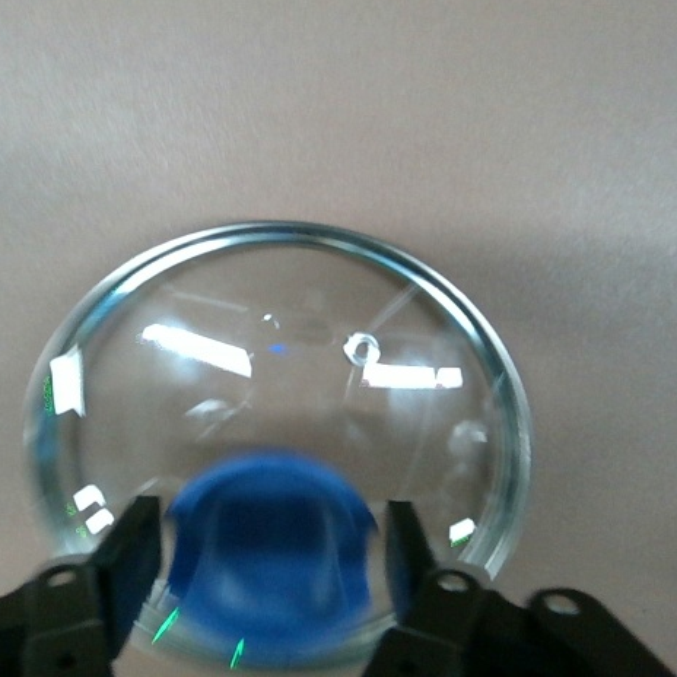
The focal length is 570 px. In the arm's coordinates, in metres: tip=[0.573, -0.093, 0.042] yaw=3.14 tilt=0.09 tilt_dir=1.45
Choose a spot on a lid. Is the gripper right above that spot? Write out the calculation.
Lid: at (275, 442)
Spot straight below the gripper: (272, 546)
Gap right in the picture ≈ -0.003 m
Gap up in the picture ≈ 0.014 m
Picture right, in the arm's axes = (cos(yaw), sin(yaw)) = (cos(3.14), sin(3.14)) = (-1.000, 0.002)
Picture up, in the arm's axes = (-sin(yaw), cos(yaw)) = (-0.002, -1.000)
Move = gap right · picture right + gap up · picture up = -0.003 · (-1.000, 0.002) + 0.014 · (-0.002, -1.000) = (0.003, -0.014) m
New position = tip + move = (0.573, -0.093) + (0.003, -0.014) = (0.576, -0.107) m
Distance to move = √(0.003² + (-0.014)²) = 0.014 m
Lined up (within 0.02 m)? 0.014 < 0.02, so yes
